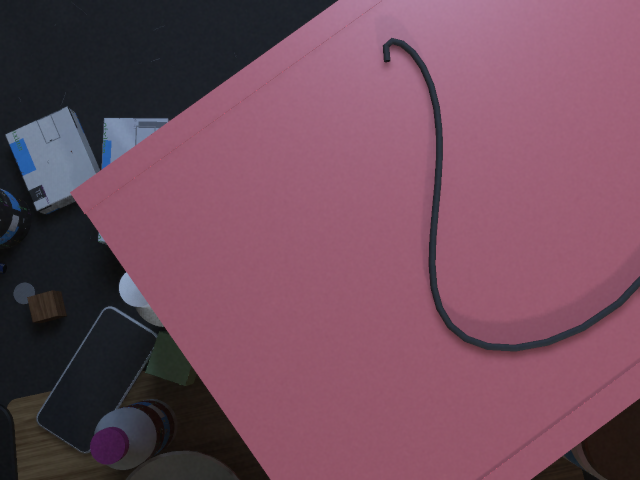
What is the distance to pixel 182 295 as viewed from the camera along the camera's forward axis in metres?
0.424

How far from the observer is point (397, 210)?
1.394ft

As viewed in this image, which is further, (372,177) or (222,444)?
(222,444)

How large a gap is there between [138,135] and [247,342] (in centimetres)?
42.9

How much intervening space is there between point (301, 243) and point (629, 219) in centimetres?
17.0

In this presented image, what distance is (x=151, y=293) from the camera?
425mm

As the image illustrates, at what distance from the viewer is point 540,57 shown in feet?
1.413

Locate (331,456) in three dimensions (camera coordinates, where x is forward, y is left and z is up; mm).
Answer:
(412, -6, -110)

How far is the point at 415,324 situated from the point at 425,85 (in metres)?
0.127

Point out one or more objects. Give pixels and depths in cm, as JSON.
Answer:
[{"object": "coin", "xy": [23, 292], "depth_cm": 85.8}, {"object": "box", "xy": [53, 158], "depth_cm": 84.5}]

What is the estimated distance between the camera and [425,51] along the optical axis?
1.423 ft

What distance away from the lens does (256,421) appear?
16.37 inches

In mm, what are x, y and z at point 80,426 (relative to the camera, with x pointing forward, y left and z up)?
(833, 246, -191)

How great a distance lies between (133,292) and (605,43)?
0.379 m

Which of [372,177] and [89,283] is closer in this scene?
[372,177]

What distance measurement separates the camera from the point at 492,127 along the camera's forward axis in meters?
0.428

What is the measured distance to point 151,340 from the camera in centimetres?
83.9
